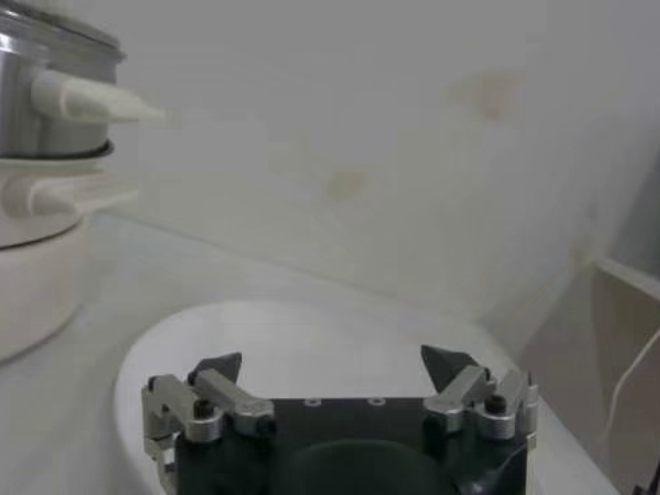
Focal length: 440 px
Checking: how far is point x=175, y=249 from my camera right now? I'd estimate 591 millimetres.
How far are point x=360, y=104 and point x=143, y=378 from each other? About 458 millimetres apart.
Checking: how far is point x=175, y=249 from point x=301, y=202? Roughly 187 millimetres in a straight line.
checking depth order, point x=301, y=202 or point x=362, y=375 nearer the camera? point x=362, y=375
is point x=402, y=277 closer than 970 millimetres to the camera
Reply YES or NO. YES.
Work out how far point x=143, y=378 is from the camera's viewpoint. I'd say 295 millimetres.
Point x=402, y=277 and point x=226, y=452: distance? About 560 millimetres.
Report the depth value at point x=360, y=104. It's about 611 millimetres away.
